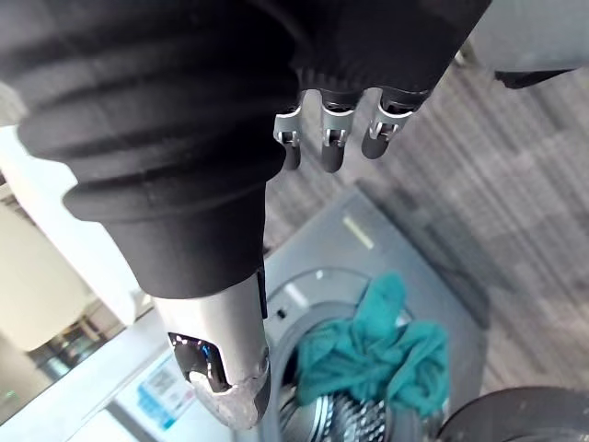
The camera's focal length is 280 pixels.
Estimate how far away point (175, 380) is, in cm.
35.9
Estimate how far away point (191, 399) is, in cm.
35.9
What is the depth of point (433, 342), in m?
0.538
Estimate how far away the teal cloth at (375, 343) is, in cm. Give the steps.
Actual size ≈ 24.6 cm
Edges: (370, 399), (382, 275)
Size in pixels = √((382 − 370)² + (399 − 275)²) = 125 px
Distance = focal length × actual size ÷ size in pixels = 280 × 24.6 ÷ 125 = 55.1 cm
